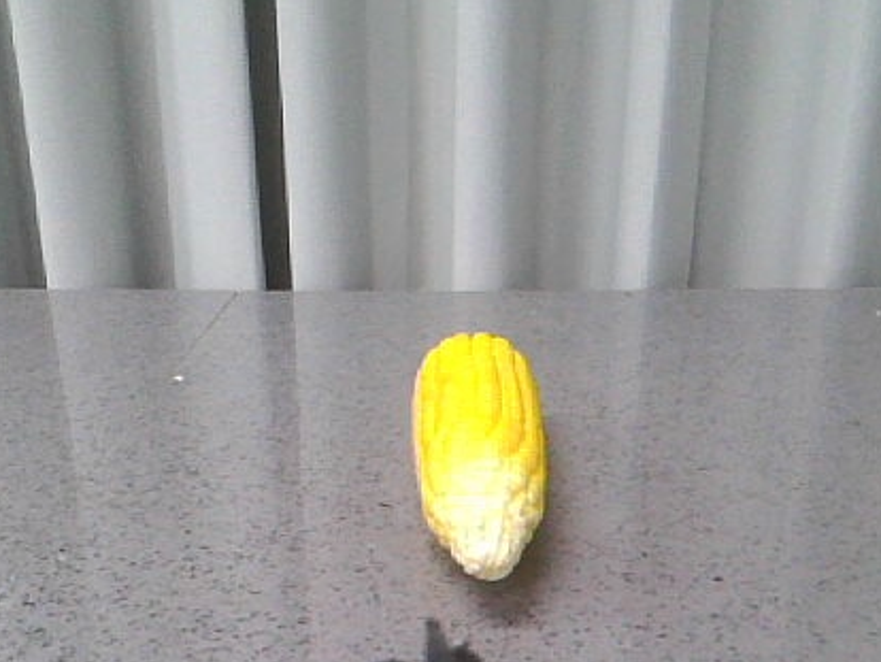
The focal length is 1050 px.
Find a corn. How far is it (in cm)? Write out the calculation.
Pixel: (479, 450)
Edges: (416, 462), (547, 451)
Size in pixels = √((547 − 416)² + (462 − 451)²) = 131 px
Real size ≈ 4.5 cm
Depth = focal length × real size ÷ size in pixels = 1050 × 4.5 ÷ 131 = 36.1 cm
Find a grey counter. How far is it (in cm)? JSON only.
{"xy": [58, 605], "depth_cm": 33.3}
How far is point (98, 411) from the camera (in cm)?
50.4
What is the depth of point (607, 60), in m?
0.675
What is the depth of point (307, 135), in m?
0.705
